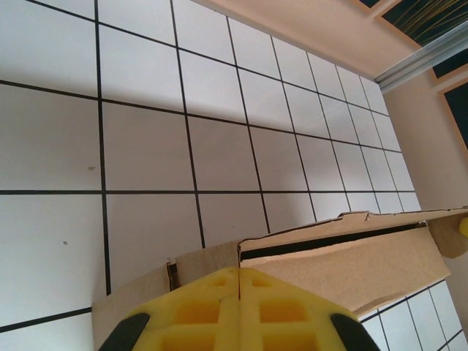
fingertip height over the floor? 0.199 m
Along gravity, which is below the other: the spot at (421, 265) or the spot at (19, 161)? The spot at (19, 161)
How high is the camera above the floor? 0.280 m
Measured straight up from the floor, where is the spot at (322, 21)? 0.047 m
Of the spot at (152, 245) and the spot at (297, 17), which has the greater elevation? The spot at (297, 17)
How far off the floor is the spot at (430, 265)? 0.167 m
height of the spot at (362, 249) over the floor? 0.169 m
